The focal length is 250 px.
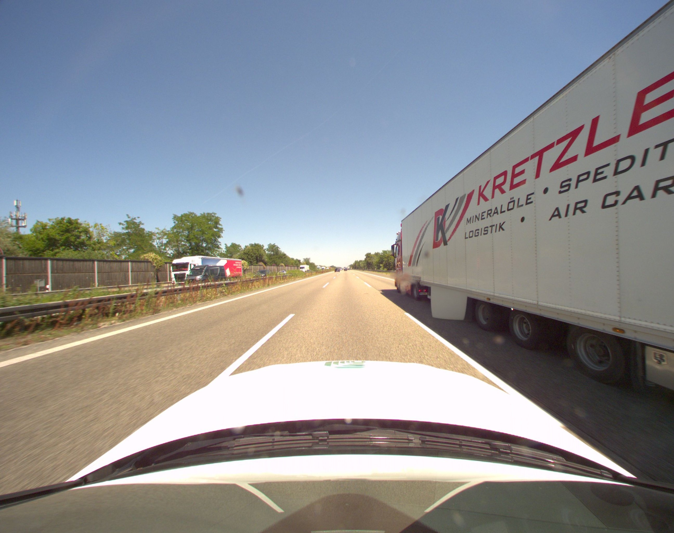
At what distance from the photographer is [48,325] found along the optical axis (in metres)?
7.09

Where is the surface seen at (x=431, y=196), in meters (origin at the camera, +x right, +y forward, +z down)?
(3.13, 8.77, -2.36)

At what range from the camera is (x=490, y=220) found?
5349 mm

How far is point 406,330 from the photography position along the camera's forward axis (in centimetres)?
590

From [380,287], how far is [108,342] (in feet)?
50.3

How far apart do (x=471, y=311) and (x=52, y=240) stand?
43.3m

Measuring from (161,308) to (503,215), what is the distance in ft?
36.8

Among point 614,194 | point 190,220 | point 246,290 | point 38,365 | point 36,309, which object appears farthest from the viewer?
point 190,220

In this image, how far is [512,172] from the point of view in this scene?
4.59 m

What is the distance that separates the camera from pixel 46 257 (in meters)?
24.6

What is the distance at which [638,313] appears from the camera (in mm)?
2665

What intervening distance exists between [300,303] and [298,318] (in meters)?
3.14

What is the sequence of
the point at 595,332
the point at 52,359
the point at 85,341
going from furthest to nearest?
1. the point at 85,341
2. the point at 52,359
3. the point at 595,332

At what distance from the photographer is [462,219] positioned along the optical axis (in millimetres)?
6564

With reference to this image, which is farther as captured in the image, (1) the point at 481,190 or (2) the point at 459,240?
(2) the point at 459,240

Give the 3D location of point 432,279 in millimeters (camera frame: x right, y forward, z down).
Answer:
(3198, 8906, 509)

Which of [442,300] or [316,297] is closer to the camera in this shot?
[442,300]

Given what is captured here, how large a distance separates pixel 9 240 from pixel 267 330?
109 feet

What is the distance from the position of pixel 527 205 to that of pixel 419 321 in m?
3.72

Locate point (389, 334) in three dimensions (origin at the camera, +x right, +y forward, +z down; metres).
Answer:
(1.06, 5.54, 1.50)

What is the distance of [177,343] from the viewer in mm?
5116

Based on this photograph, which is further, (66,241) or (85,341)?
(66,241)

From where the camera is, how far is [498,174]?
5.00 m
